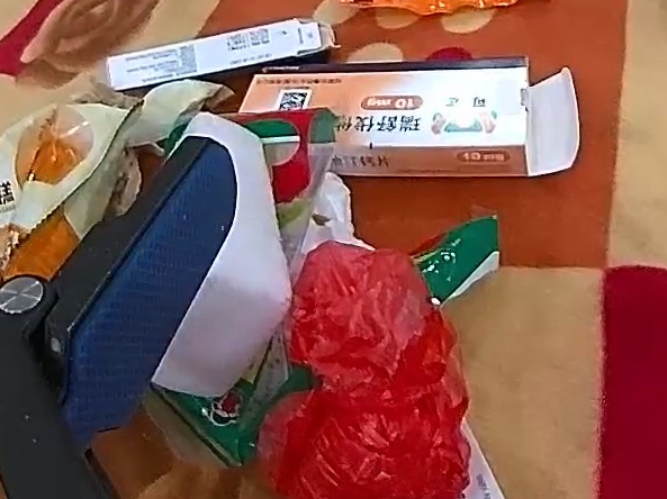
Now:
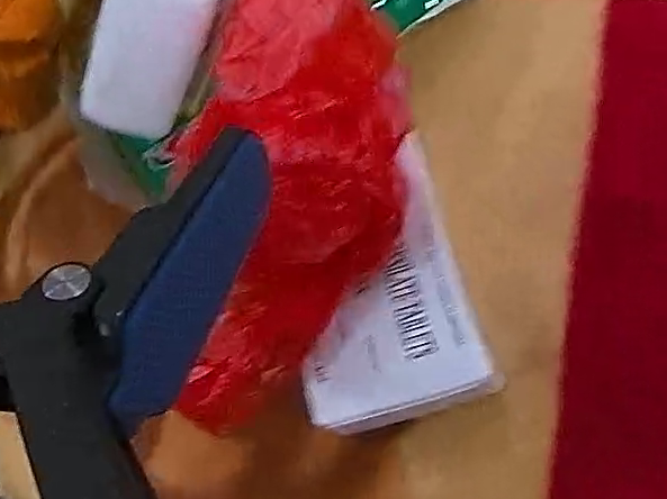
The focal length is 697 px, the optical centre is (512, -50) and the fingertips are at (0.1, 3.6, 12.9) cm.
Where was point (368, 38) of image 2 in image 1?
[442, 337]
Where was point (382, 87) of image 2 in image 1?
[448, 371]
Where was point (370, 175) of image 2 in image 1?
[444, 445]
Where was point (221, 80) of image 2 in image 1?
[312, 373]
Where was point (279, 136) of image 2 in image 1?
[374, 422]
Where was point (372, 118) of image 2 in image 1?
[443, 399]
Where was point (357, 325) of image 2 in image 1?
out of view
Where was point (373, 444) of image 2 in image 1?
out of view
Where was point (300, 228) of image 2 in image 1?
[389, 491]
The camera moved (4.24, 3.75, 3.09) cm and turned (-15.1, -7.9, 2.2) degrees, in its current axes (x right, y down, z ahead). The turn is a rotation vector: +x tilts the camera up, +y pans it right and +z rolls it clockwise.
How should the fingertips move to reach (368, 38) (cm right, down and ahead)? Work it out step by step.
Same point in image 1: (442, 337)
Lens distortion: large, but it mostly cancels out here
Without the rotation = (442, 337) rotated by (15.1, 7.9, -2.2) degrees = (551, 123)
Disparity in x = 551 − 368 = 183 px
Pixels from centre = 551 − 512 = 39 px
Depth = (focal length × move right − pixels from centre × move ahead) ÷ disparity = (697 × 4.24 − 39 × 3.09) ÷ 183 = (2955.28 − 120.51) ÷ 183 = 2834.77 ÷ 183 = 15.5 cm
Right of the camera = (x − centre x) × depth ÷ focal length = (368 − 512) × 15.5 ÷ 697 = -3.2 cm
Down from the camera = (y − centre y) × depth ÷ focal length = (38 − (-50)) × 15.5 ÷ 697 = 2.0 cm
From the fingertips = (right, down, depth) − fingertips = (-3.2, 2.0, 15.5) − (0.1, 3.6, 12.9) = (-3.3, -1.6, 2.6) cm
Is that point where the fingertips would close? no
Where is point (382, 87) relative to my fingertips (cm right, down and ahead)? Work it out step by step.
Same point in image 1: (448, 371)
Lens distortion: large, but it mostly cancels out here
Without the rotation = (448, 371) rotated by (15.1, 7.9, -2.2) degrees = (558, 150)
Disparity in x = 558 − 382 = 176 px
Pixels from centre = 558 − 512 = 46 px
Depth = (focal length × move right − pixels from centre × move ahead) ÷ disparity = (697 × 4.24 − 46 × 3.09) ÷ 176 = (2955.28 − 142.14) ÷ 176 = 2813.14 ÷ 176 = 16.0 cm
Right of the camera = (x − centre x) × depth ÷ focal length = (382 − 512) × 16.0 ÷ 697 = -3.0 cm
Down from the camera = (y − centre y) × depth ÷ focal length = (87 − (-50)) × 16.0 ÷ 697 = 3.1 cm
From the fingertips = (right, down, depth) − fingertips = (-3.0, 3.1, 16.0) − (0.1, 3.6, 12.9) = (-3.1, -0.5, 3.1) cm
Is that point where the fingertips would close? no
